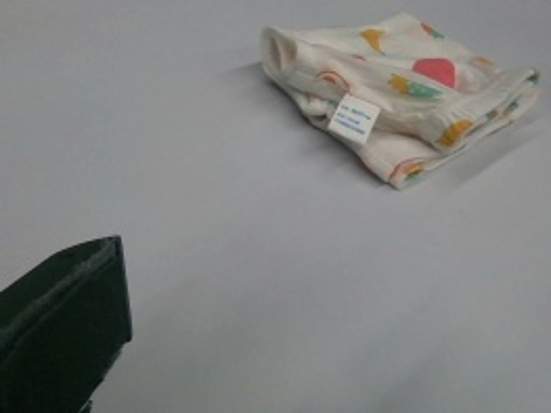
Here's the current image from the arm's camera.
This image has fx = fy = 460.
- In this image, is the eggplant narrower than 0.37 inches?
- not in this picture
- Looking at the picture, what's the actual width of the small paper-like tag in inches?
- approximately 0.8 inches
